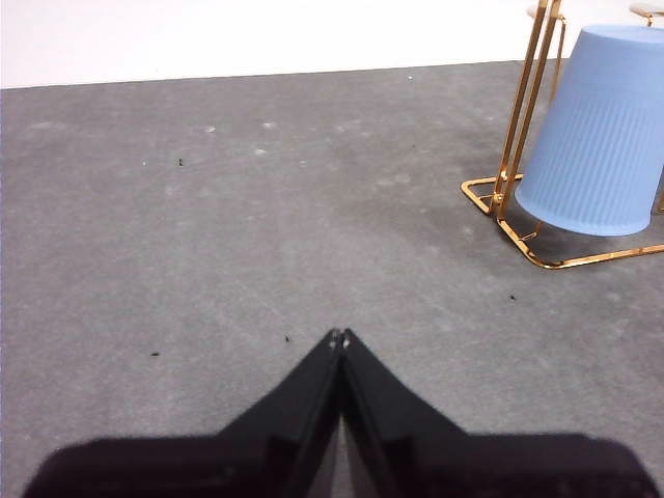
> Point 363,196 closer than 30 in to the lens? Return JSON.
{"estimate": true}
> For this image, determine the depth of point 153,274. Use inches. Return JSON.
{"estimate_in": 12.5}
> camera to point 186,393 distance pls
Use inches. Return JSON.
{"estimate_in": 9.6}
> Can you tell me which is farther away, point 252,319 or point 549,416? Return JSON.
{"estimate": "point 252,319"}
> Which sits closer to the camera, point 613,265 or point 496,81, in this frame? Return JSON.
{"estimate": "point 613,265"}
